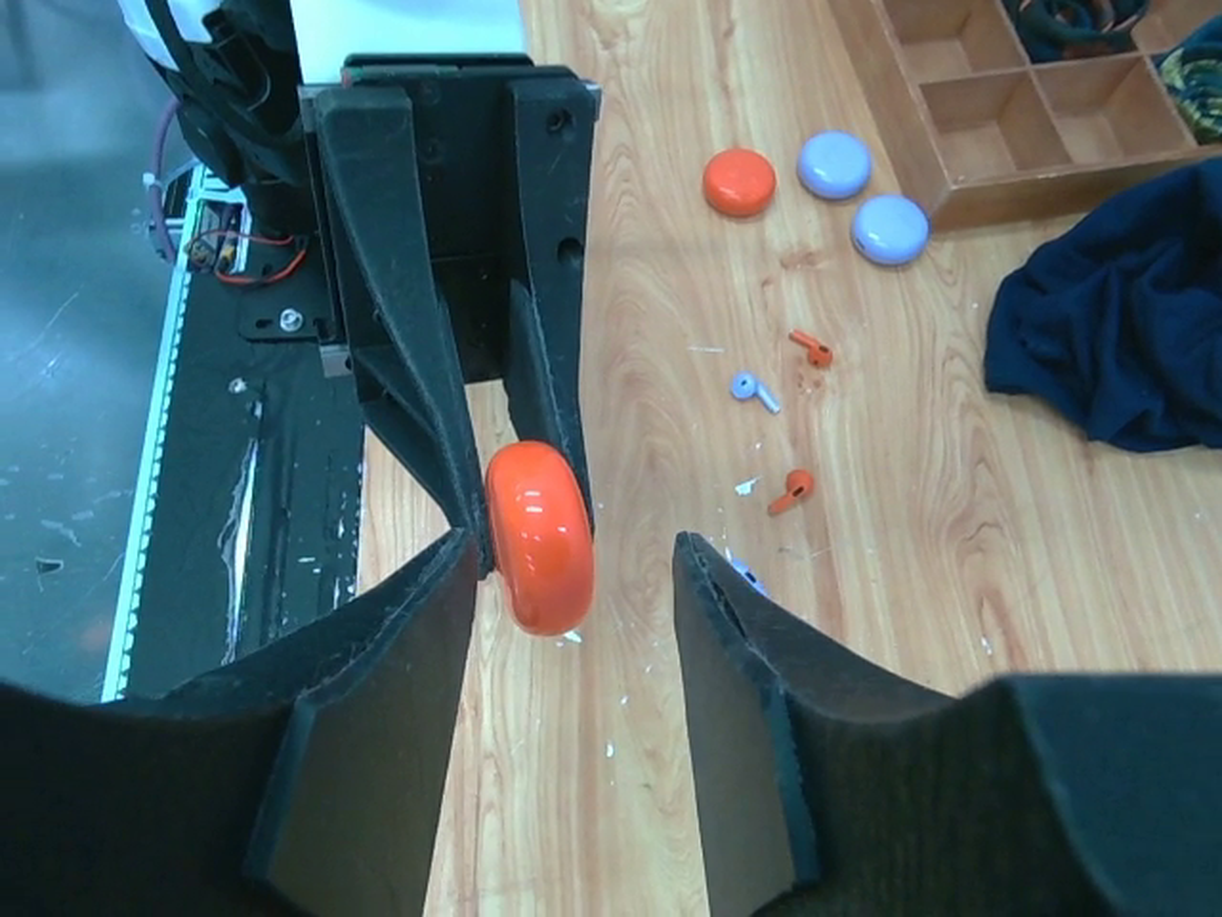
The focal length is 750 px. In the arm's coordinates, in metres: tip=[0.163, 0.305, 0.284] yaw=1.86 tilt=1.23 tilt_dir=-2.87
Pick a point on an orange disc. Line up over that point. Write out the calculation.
Orange disc: at (537, 507)
Where the gripper would land: (571, 573)
Offset right in the image ≈ -0.008 m
Offset up in the image ≈ 0.014 m
Image right, in the arm's axes = (cos(yaw), sin(yaw)) = (cos(1.86), sin(1.86)) = (-0.285, 0.958)
Image up, in the arm's axes = (-sin(yaw), cos(yaw)) = (-0.958, -0.285)
Move = offset right * image right + offset up * image up = -0.008 * (-0.285, 0.958) + 0.014 * (-0.958, -0.285) = (-0.011, -0.012) m
Goal = tip + move = (0.163, 0.305) + (-0.011, -0.012) = (0.152, 0.293) m
Length of the move = sqrt((-0.011)^2 + (-0.012)^2) = 0.016 m
Lined up before moving (within 0.02 m)? 0.016 < 0.02, so yes
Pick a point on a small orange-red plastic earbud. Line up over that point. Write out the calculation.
Small orange-red plastic earbud: at (799, 482)
Where the gripper would land: (571, 573)
Offset right in the image ≈ 0.135 m
Offset up in the image ≈ 0.106 m
Image right, in the arm's axes = (cos(yaw), sin(yaw)) = (cos(1.86), sin(1.86)) = (-0.285, 0.958)
Image up, in the arm's axes = (-sin(yaw), cos(yaw)) = (-0.958, -0.285)
Move = offset right * image right + offset up * image up = 0.135 * (-0.285, 0.958) + 0.106 * (-0.958, -0.285) = (-0.140, 0.099) m
Goal = tip + move = (0.163, 0.305) + (-0.140, 0.099) = (0.023, 0.404) m
Length of the move = sqrt((-0.140)^2 + 0.099^2) = 0.171 m
Lined up before moving (within 0.02 m)? 0.171 >= 0.02, so no
